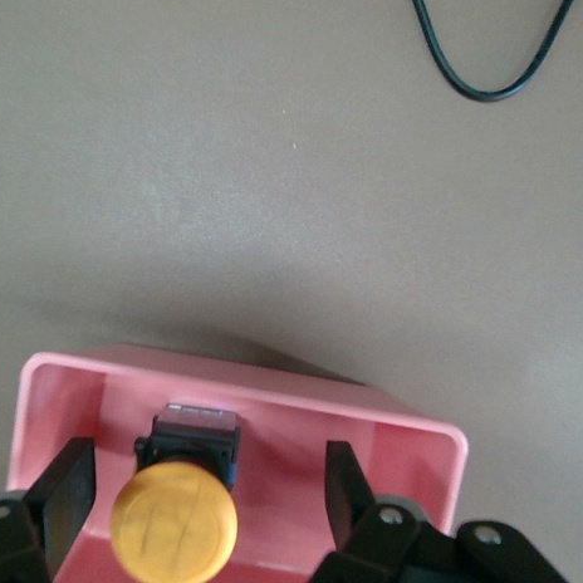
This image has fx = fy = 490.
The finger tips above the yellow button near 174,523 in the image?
Yep.
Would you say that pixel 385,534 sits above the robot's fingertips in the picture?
Nope.
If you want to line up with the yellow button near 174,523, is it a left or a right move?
Left.
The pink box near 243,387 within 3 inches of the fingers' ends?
Yep.
